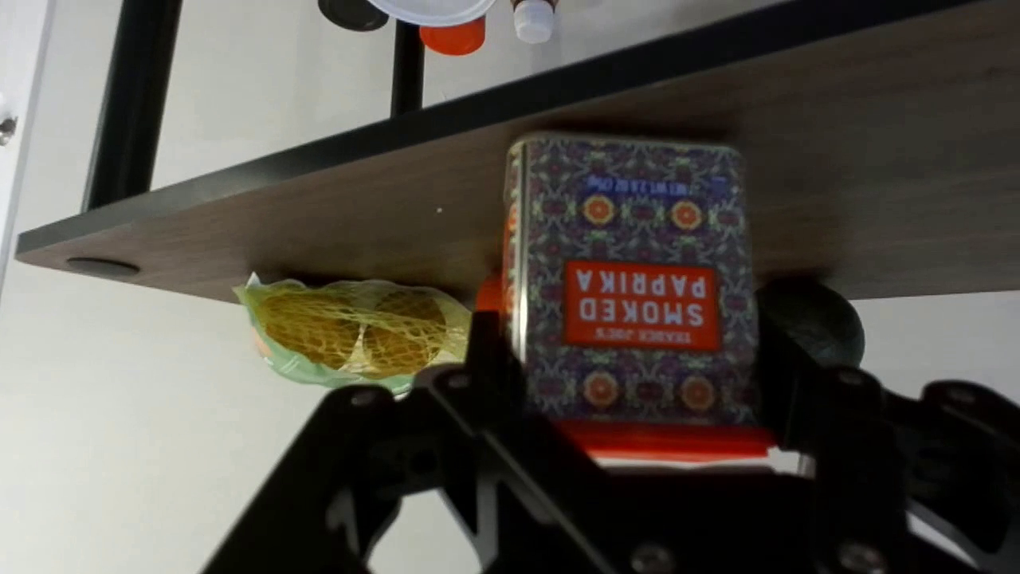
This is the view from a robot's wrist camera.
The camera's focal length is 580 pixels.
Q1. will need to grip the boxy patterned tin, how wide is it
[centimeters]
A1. 5.9 cm

